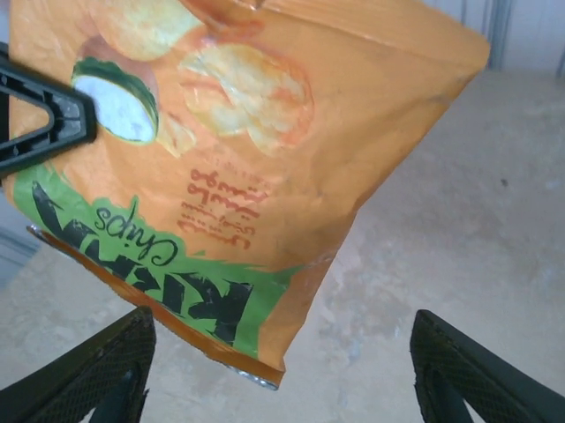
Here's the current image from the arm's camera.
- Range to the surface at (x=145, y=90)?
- 11.4 centimetres
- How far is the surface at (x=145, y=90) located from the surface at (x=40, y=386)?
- 8.9 centimetres
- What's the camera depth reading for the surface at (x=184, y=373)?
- 37.8 centimetres
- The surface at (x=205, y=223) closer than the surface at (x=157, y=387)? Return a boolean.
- true
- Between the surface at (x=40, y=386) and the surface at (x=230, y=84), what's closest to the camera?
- the surface at (x=40, y=386)
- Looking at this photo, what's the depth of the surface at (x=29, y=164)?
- 13.4 centimetres
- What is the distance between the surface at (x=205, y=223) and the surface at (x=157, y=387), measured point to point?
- 33.9 centimetres
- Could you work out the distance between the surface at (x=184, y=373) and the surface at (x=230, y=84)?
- 36.1 centimetres
